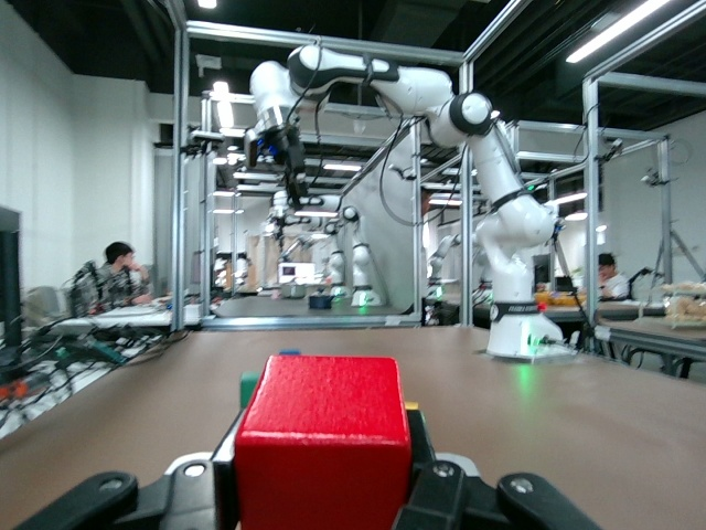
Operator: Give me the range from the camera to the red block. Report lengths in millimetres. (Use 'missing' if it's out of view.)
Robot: 110 mm.
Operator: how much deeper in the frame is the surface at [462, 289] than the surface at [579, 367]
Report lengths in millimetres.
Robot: 825 mm.
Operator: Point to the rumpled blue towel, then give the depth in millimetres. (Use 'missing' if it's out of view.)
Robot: missing
